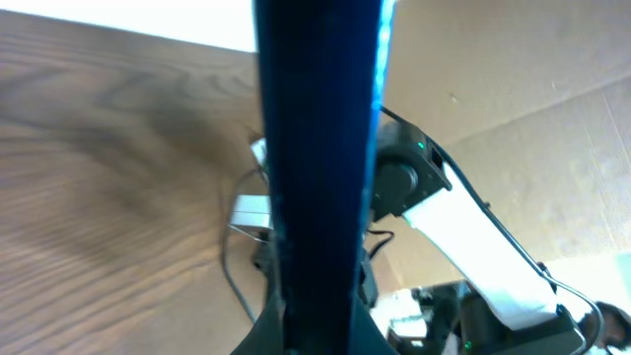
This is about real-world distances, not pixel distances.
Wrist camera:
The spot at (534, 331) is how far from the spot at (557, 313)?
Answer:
2.8 cm
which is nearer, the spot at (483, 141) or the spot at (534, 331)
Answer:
the spot at (534, 331)
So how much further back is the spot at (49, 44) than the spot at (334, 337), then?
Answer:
28.7 cm
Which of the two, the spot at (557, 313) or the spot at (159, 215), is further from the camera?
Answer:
the spot at (159, 215)
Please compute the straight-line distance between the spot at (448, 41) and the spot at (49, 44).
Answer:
78.4 cm
